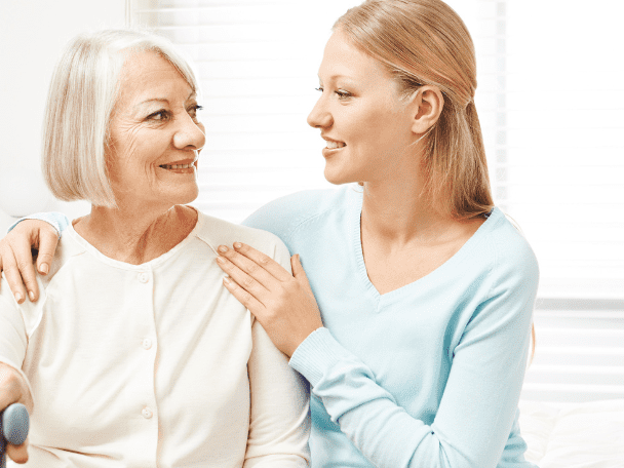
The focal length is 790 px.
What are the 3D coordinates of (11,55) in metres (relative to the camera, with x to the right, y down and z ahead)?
(-1.19, -0.70, 3.14)

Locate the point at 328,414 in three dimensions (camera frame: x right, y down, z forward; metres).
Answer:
(0.03, 0.28, 1.23)

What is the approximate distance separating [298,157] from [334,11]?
0.57 m

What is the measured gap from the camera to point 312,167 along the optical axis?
312 cm

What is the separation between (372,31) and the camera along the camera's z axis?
1244mm

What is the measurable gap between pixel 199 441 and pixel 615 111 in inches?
94.0

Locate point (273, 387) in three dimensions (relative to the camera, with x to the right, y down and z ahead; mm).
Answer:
(-57, 228, 1166)

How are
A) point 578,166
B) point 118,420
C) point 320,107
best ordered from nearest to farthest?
point 118,420 < point 320,107 < point 578,166

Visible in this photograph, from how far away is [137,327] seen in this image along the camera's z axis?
112 centimetres

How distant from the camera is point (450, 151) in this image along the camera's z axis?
132 centimetres

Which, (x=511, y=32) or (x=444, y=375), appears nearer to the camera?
(x=444, y=375)

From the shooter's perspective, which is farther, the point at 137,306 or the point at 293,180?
the point at 293,180

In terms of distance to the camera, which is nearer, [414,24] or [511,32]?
[414,24]

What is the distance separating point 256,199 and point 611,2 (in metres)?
1.51

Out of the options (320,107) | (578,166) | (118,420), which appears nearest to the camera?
(118,420)

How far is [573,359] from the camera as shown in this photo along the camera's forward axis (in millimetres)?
3082

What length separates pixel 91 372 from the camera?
1.09m

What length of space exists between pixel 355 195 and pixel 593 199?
183 centimetres

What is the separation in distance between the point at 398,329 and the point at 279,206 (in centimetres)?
35

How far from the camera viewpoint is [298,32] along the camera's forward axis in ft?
10.2

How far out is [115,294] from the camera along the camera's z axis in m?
1.14

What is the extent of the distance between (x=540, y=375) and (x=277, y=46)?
1.64 m

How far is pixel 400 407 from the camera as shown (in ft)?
3.81
